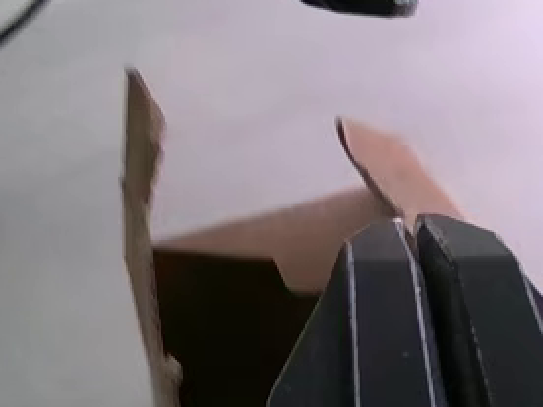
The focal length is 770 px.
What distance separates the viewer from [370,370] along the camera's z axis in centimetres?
6.4

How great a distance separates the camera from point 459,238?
0.08 meters

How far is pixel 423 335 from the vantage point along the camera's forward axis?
6.7cm

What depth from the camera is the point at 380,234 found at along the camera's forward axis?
8.6cm
